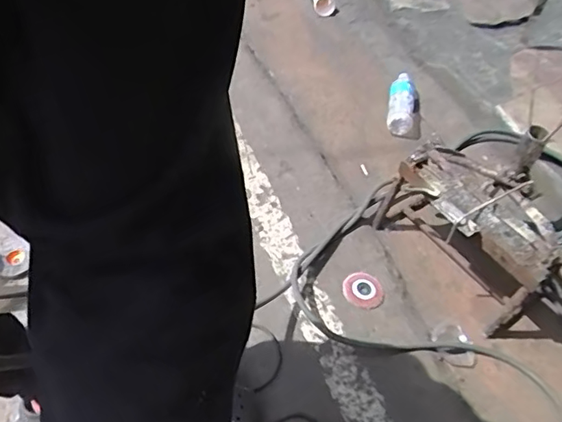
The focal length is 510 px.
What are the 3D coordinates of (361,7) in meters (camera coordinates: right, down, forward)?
(0.277, -0.698, 1.765)

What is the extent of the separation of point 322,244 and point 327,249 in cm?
1.7

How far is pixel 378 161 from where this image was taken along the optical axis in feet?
4.90

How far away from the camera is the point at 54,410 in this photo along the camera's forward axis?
25.4cm

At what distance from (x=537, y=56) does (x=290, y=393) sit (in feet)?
3.88

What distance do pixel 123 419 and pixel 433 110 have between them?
1460mm

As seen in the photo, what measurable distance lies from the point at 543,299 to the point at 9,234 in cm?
128.1

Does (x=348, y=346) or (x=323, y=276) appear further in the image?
(x=323, y=276)

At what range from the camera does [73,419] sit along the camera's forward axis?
0.25 metres

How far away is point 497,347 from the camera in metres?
1.16

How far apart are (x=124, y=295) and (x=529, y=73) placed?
1.55 meters

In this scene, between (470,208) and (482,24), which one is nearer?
(470,208)

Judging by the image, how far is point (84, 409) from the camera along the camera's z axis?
0.24 metres

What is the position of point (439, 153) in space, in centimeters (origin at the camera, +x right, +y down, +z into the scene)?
(36.5, -13.2, 118.2)

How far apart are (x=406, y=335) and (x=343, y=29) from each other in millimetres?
1132

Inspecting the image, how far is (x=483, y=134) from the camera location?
1.30m

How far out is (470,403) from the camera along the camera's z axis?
1097 mm

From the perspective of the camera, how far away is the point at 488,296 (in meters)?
1.25

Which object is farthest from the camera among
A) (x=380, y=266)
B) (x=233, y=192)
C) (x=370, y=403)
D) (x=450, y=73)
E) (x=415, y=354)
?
(x=450, y=73)

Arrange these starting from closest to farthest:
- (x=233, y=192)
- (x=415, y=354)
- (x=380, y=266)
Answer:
(x=233, y=192) → (x=415, y=354) → (x=380, y=266)

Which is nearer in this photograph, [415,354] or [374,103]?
[415,354]

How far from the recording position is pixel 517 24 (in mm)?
1514

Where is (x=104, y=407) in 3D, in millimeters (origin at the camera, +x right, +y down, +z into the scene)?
(-82, 91, 239)
